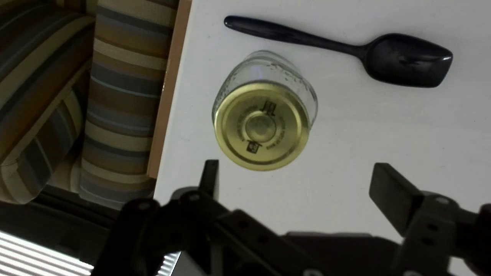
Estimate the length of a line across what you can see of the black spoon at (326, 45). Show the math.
Physical size: about 24.4 cm
Endpoints: (230, 28), (449, 68)
Size in the image = sqrt((449 - 230)^2 + (68 - 28)^2) = 223 px
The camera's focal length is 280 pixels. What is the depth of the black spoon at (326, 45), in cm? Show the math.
Distance = focal length * physical size / size in the image = 280 * 24.4 / 223 = 30.6 cm
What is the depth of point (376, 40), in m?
0.316
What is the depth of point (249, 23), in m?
0.320
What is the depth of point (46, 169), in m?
0.429
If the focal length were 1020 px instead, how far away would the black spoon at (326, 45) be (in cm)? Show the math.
Distance = focal length * physical size / size in the image = 1020 * 24.4 / 223 = 111.6 cm
